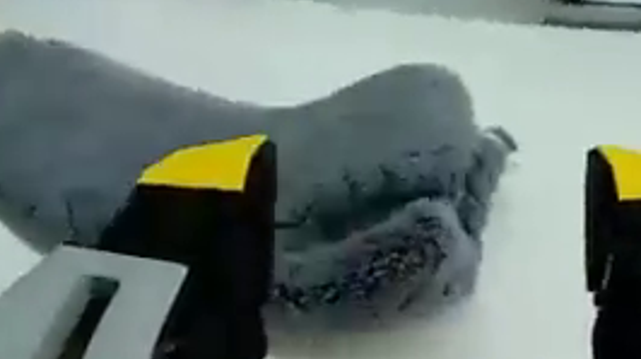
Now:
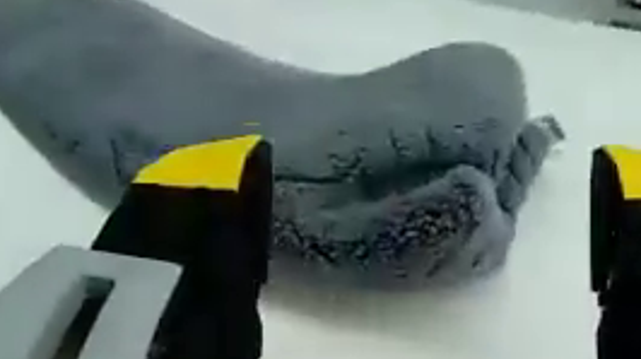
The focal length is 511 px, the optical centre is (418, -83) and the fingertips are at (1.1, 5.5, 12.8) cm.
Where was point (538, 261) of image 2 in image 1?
[508, 280]
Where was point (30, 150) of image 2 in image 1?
out of view
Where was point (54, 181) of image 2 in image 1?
[11, 246]
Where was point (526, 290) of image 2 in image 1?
[500, 311]
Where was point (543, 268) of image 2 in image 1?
[514, 287]
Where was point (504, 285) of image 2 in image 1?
[478, 309]
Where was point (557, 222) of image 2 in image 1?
[521, 237]
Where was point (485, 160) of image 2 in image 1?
[442, 185]
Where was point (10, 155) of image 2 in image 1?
out of view
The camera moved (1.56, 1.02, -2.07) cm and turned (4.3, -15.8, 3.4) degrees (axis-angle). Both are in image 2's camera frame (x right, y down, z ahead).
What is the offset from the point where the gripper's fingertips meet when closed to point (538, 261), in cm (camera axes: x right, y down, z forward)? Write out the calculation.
In image 1: (508, 280)
Lens distortion: too large to triangulate
Depth by eye: about 15.8 cm
Right of the camera: about 4.6 cm
Down from the camera: about 13.1 cm
From the fingertips = (right, down, depth) - fingertips = (4.6, 13.1, 15.8) - (1.1, 5.5, 12.8) = (3.5, 7.6, 3.0) cm
Between the fingers? no
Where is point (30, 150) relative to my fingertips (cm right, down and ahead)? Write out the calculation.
In image 1: out of view, so can't triangulate
Depth by eye: about 15.2 cm
Right of the camera: about -16.4 cm
Down from the camera: about 9.8 cm
From the fingertips = (right, down, depth) - fingertips = (-16.4, 9.8, 15.2) - (1.1, 5.5, 12.8) = (-17.5, 4.3, 2.4) cm
Between the fingers? no
